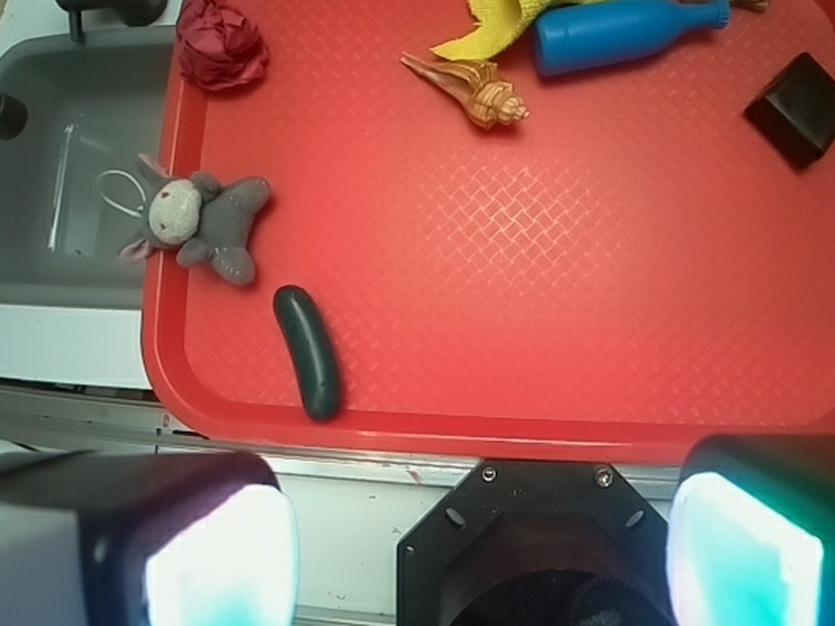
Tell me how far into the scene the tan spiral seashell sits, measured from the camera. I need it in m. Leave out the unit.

0.285

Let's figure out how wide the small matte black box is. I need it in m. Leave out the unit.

0.047

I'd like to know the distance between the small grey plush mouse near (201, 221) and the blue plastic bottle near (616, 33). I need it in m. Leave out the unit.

0.255

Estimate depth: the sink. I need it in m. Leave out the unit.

0.328

